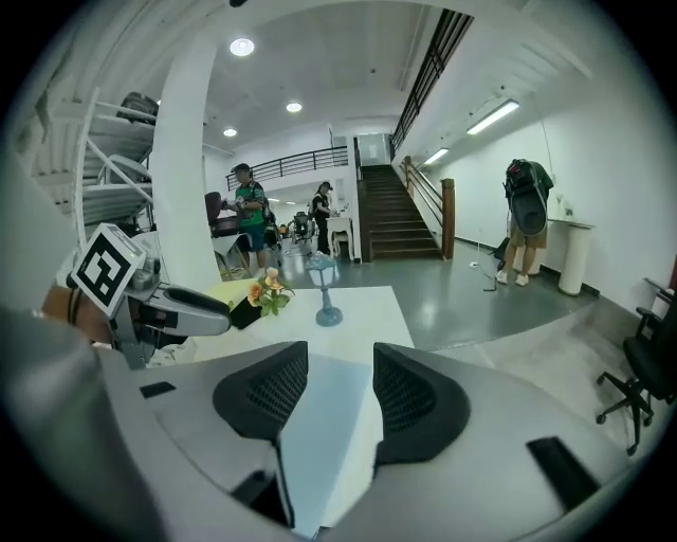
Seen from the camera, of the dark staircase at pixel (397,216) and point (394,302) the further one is the dark staircase at pixel (397,216).
